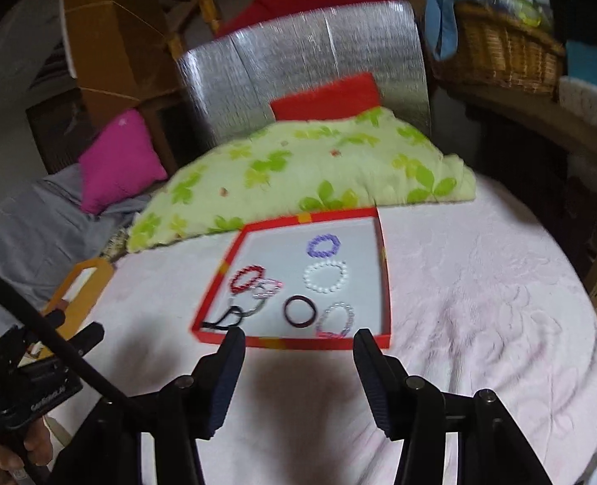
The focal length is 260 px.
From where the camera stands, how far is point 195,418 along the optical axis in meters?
0.062

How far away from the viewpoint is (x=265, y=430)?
0.218 metres

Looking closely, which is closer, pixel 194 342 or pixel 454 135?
pixel 194 342

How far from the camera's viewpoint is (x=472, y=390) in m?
0.187

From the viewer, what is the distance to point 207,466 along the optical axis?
0.188 meters

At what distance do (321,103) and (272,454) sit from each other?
99.7cm

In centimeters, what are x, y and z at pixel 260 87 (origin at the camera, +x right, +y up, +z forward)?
(-15.3, 64.9, 91.4)

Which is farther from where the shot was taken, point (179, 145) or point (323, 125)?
point (179, 145)

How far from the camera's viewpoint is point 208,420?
62 millimetres

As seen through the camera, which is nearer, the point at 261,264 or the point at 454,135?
the point at 261,264

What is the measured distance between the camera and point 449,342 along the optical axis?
9.64 inches

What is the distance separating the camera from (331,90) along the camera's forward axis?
0.839m

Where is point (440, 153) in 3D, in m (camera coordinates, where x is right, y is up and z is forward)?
(0.327, 0.213, 0.506)

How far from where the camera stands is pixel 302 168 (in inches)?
20.15

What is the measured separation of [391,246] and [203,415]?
393 millimetres

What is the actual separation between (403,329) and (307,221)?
0.918 feet

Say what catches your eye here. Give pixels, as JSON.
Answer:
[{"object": "red bead bracelet", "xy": [246, 279]}, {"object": "key ring", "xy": [226, 318]}, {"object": "orange box", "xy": [79, 285]}, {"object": "dark hair band", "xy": [299, 310]}, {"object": "white bead bracelet", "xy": [326, 277]}, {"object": "purple bead bracelet", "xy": [324, 246]}]

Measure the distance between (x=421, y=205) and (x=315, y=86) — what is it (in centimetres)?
69.6
